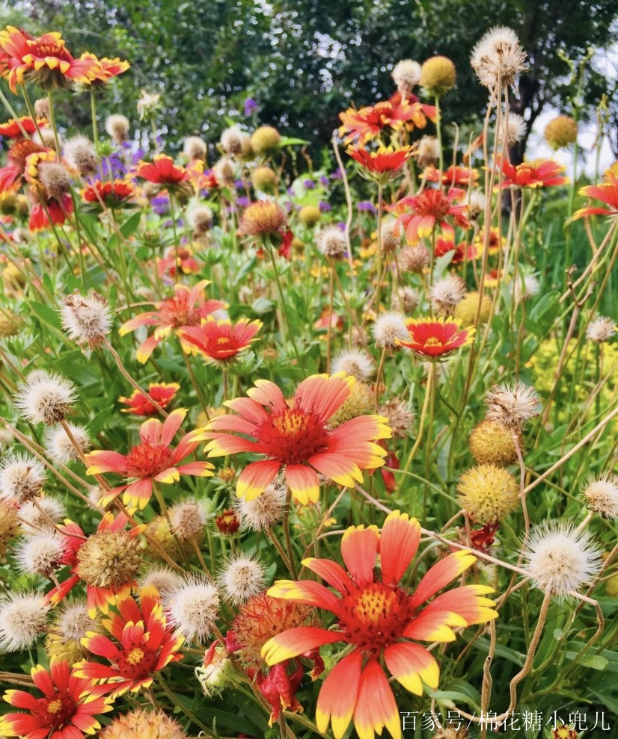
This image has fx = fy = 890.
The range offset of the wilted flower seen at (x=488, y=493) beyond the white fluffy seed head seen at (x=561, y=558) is 6.3 centimeters.
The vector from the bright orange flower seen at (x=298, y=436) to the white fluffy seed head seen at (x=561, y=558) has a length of 9.9 centimeters.
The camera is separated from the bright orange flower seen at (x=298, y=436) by 31.8 centimeters.
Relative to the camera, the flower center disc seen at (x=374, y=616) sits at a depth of 28.7 centimeters.
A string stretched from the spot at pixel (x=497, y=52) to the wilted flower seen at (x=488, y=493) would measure 20.7 centimeters.
